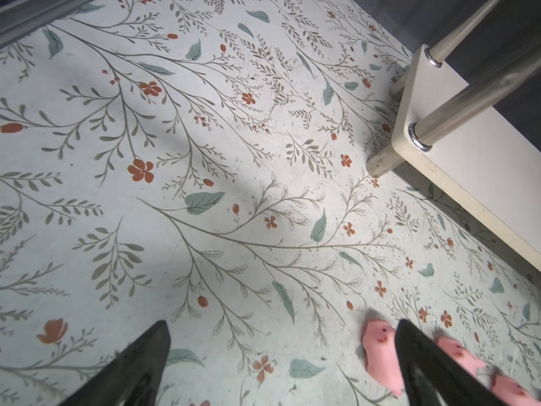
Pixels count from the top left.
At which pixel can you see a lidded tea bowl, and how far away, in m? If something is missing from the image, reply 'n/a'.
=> n/a
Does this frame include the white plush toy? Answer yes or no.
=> no
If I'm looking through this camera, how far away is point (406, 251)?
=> 0.251 metres
